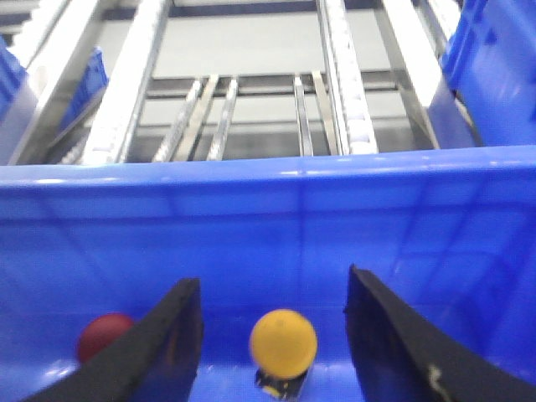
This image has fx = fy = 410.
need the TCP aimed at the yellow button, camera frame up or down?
down

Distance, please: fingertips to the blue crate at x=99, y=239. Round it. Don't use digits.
seven inches

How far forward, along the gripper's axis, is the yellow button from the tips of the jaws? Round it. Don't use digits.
four inches

